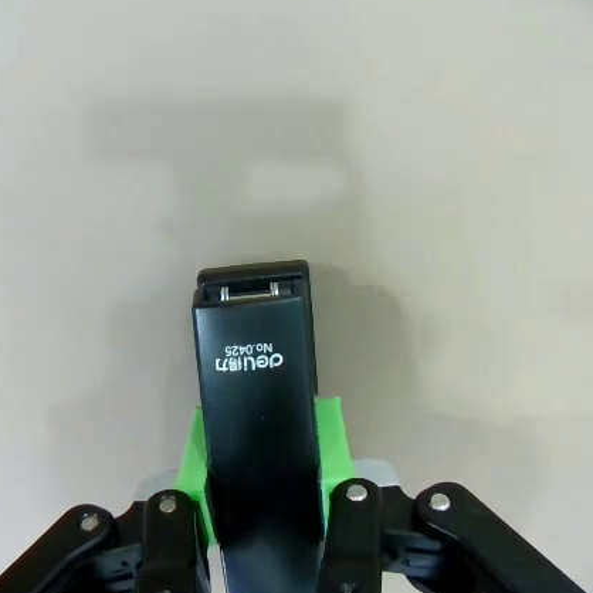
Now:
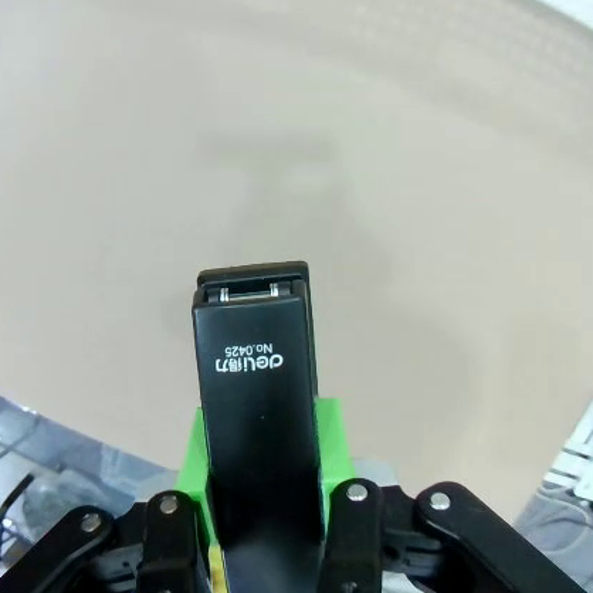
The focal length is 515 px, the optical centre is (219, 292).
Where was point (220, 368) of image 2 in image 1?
moved
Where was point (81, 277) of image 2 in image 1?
[64, 420]
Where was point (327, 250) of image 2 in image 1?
[547, 355]
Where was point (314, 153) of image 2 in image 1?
[545, 174]
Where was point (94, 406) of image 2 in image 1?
out of view
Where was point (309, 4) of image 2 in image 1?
out of view
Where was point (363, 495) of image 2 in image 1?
on the gripper
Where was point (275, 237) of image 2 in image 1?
[466, 339]
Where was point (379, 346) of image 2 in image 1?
[586, 489]
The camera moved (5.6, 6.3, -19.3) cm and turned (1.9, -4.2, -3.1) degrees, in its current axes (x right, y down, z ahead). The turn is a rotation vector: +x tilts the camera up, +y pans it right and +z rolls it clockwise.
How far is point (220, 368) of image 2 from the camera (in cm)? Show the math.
Same point in image 1: it moved, so can't triangulate
Depth ≈ 12.0 cm
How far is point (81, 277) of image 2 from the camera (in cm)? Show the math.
Same point in image 1: (64, 420)
Lens distortion: too large to triangulate
Depth ≈ 38.0 cm
